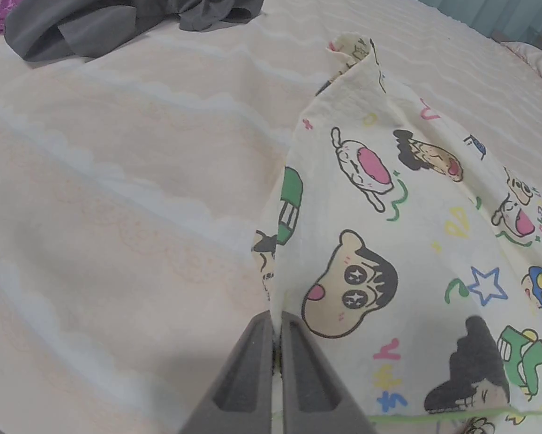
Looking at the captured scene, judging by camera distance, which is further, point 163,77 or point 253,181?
point 163,77

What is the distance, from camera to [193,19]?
0.202 m

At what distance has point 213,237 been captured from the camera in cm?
11.1

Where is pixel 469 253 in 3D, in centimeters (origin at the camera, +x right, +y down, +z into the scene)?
(11.3, 2.4, 11.5)

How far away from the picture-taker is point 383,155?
14.0cm

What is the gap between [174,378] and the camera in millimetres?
83

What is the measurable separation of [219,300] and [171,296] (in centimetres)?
2.0

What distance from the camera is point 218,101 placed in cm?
15.6

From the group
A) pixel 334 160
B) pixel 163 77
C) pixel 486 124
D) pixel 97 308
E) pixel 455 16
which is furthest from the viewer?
pixel 455 16

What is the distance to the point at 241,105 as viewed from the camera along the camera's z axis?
156 mm

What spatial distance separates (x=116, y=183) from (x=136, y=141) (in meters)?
0.032

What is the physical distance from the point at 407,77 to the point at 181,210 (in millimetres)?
270

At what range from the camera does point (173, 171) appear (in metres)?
0.126

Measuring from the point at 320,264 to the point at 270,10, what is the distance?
33.8 centimetres

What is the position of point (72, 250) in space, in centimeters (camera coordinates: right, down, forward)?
(-9.6, 1.8, 9.8)

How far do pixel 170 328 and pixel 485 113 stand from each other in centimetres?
38.4

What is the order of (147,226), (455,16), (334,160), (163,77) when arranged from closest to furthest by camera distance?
1. (147,226)
2. (334,160)
3. (163,77)
4. (455,16)

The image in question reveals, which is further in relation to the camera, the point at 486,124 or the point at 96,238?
the point at 486,124

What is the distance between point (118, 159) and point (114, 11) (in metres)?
0.164

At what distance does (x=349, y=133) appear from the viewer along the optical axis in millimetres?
143

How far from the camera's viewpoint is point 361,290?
0.100 meters

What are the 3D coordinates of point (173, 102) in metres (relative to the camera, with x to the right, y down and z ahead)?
(-0.070, -0.079, 0.153)

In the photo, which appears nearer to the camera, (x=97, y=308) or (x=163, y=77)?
(x=97, y=308)
